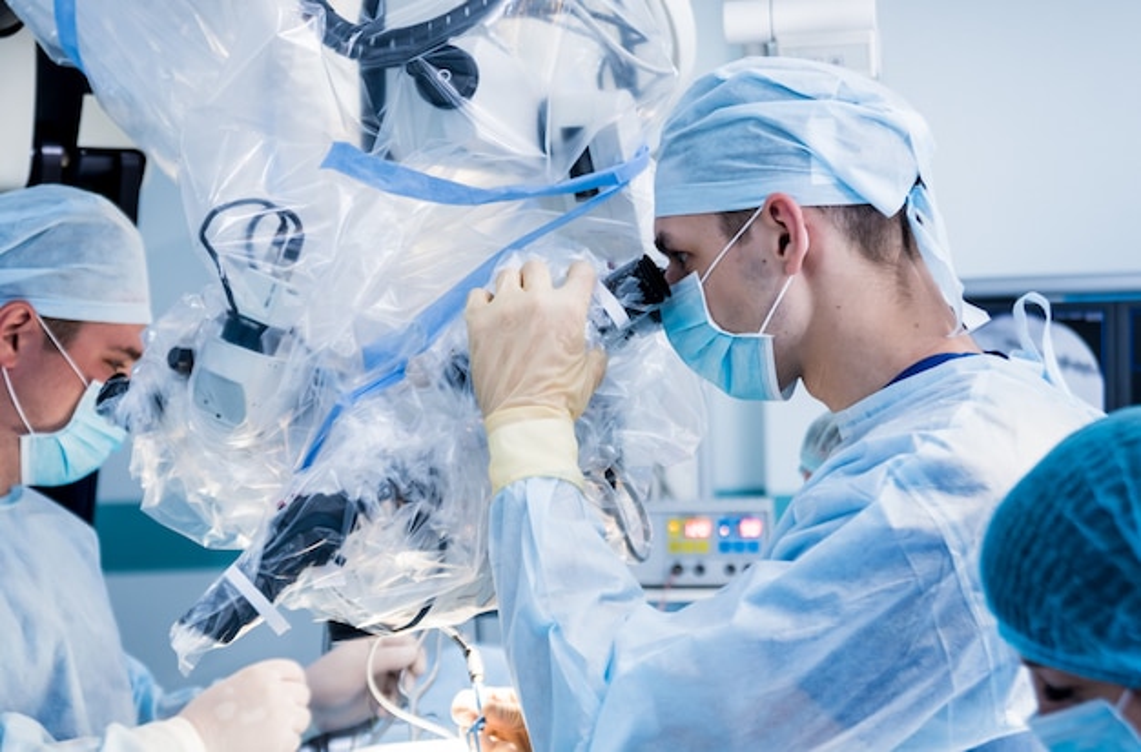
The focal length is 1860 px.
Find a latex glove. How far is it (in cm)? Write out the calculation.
Location: (533, 368)
Edge pixels: (531, 476), (534, 261)
Apparent size = √((534 − 531)² + (476 − 261)²) = 215 px
Real size ≈ 16.4 cm
Distance = focal length × real size ÷ apparent size = 1860 × 16.4 ÷ 215 = 141.9 cm
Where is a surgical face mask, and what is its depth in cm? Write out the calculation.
Location: (720, 345)
Edge pixels: (682, 279), (764, 399)
Apparent size = √((764 − 682)² + (399 − 279)²) = 145 px
Real size ≈ 11.9 cm
Distance = focal length × real size ÷ apparent size = 1860 × 11.9 ÷ 145 = 152.6 cm
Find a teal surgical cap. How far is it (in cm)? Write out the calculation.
Location: (804, 150)
Edge pixels: (673, 113), (932, 193)
Apparent size = √((932 − 673)² + (193 − 113)²) = 271 px
Real size ≈ 21.6 cm
Distance = focal length × real size ÷ apparent size = 1860 × 21.6 ÷ 271 = 148.3 cm
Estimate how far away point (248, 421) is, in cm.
143.3
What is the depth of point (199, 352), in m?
1.46
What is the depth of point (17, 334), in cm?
193.4
